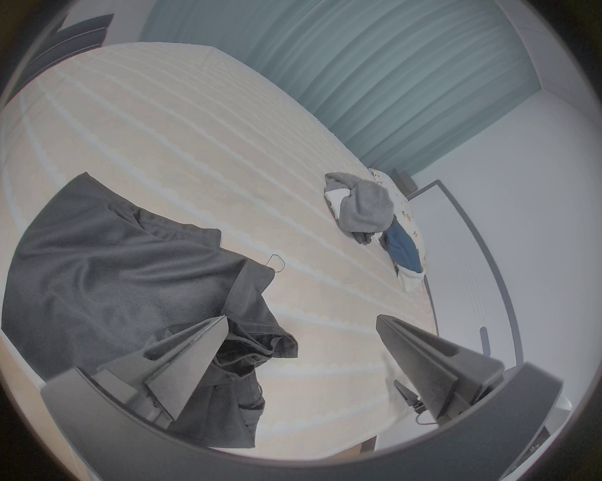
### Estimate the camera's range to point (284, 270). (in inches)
9.3 in, roughly.

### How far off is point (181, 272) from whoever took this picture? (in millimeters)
Depth: 130 mm.

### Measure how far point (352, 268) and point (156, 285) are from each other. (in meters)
My estimate is 0.356 m.

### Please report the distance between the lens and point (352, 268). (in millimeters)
Its depth is about 364 mm.

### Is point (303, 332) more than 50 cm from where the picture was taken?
No.

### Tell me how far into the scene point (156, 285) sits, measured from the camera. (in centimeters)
Depth: 11.4 cm.

